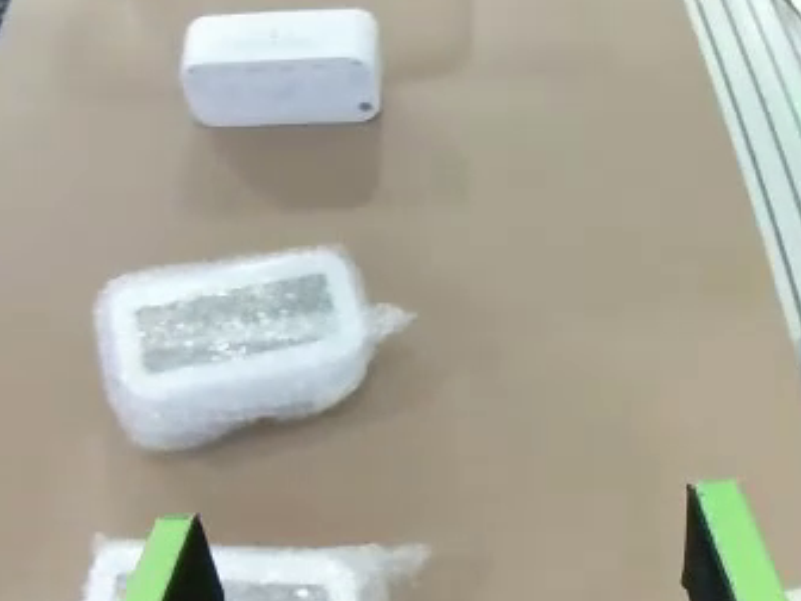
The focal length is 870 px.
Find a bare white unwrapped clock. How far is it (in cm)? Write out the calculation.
Position in the image: (282, 70)
Edges: (182, 67), (380, 67)
Apparent size = 380 − 182 = 198 px
True size ≈ 13.4 cm
Distance from the camera = focal length × true size ÷ apparent size = 870 × 13.4 ÷ 198 = 58.9 cm
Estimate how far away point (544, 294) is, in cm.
54.0
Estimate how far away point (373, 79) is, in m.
0.577
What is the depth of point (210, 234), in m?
0.567
